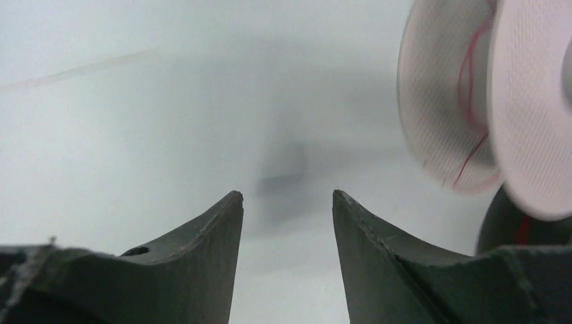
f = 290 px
### What is the remaining forward travel for the fingers to reach the white perforated spool at pixel (529,104)? Tell me briefly.
2.0 inches in the pointing direction.

### Say whether the arm needs to shift left or right to align with the white perforated spool at pixel (529,104). Tell me briefly.
Right, I think.

